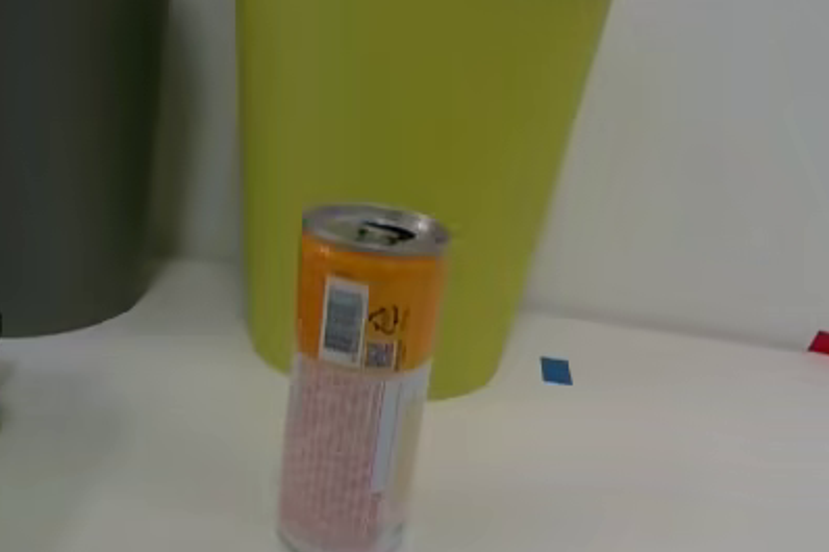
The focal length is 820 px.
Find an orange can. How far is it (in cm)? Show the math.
Location: (369, 298)
Edges: (292, 377), (425, 393)
Span in the image = sqrt((425 - 292)^2 + (393 - 377)^2) = 134 px
Physical span: about 4.8 cm
Depth = focal length * physical span / span in the image = 820 * 4.8 / 134 = 29.4 cm
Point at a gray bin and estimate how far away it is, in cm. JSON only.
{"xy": [67, 21], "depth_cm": 38.3}
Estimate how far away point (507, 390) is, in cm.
49.4
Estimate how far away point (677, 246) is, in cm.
59.7
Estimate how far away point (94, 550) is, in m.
0.309
